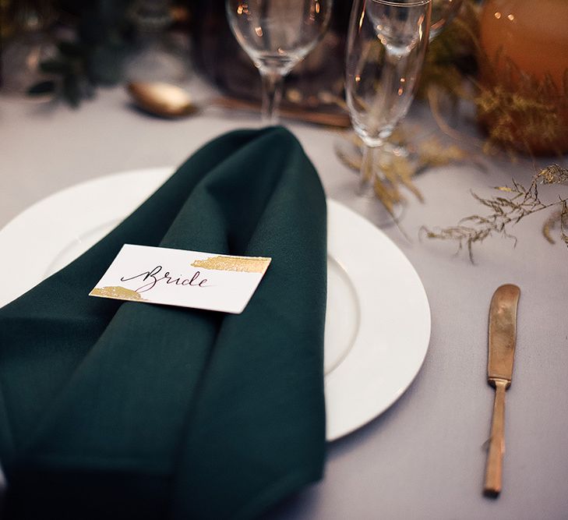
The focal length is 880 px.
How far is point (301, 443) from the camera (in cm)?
39.6
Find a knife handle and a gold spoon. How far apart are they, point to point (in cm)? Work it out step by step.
Knife handle: pixel (495, 441), depth ≈ 44.0 cm
Gold spoon: pixel (186, 107), depth ≈ 71.1 cm
Offset in the image plane ≈ 28.3 cm
Depth offset = 71.1 - 44.0 = 27.1 cm
Total distance = √(offset in the image plane² + depth offset²) = √(28.3² + 27.1²) = 39.2 cm
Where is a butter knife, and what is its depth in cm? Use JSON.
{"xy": [499, 376], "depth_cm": 47.7}
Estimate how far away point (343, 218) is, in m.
0.55
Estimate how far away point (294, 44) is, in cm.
61.7
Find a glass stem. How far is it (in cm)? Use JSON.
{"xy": [271, 95], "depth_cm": 64.7}
